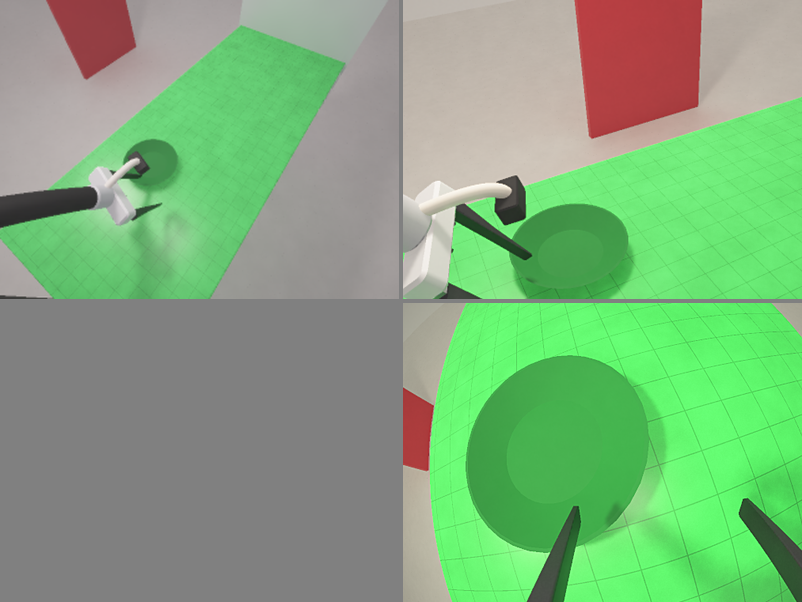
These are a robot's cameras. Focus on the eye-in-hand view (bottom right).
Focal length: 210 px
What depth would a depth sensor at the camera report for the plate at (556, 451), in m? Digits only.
0.162
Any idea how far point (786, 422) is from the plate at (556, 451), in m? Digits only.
0.200
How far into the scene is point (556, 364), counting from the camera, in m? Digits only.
0.166
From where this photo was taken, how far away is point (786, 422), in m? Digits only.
0.131
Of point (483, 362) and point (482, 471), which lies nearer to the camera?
point (482, 471)
